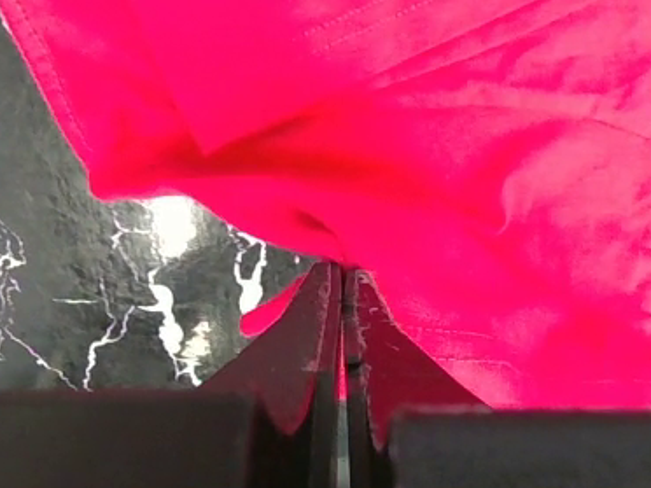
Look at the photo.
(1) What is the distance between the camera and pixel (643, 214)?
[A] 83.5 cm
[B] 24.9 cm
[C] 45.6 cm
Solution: B
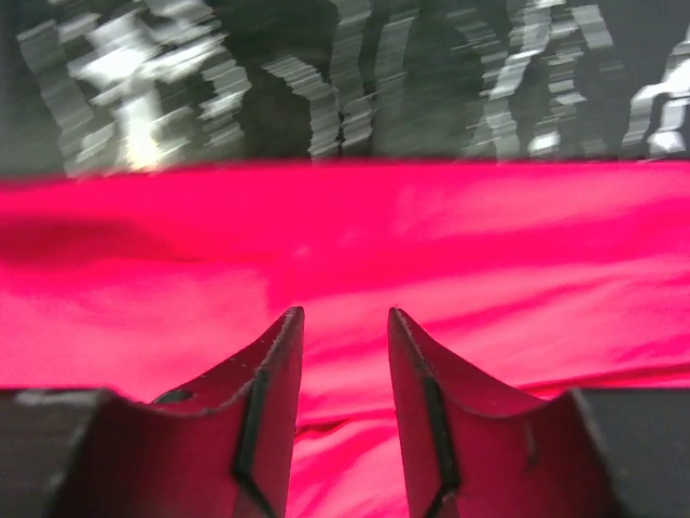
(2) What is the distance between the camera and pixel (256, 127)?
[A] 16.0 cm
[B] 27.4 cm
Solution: A
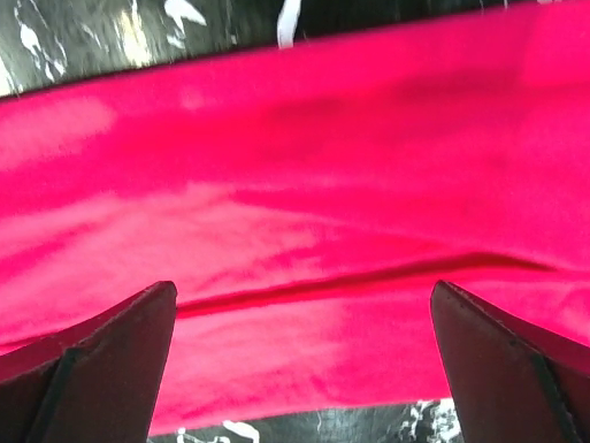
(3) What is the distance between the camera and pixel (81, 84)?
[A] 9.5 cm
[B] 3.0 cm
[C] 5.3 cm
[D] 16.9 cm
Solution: D
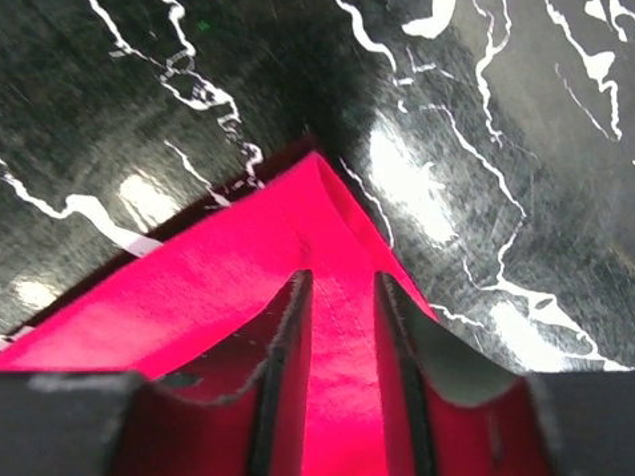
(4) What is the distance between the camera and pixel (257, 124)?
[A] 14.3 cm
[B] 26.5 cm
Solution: A
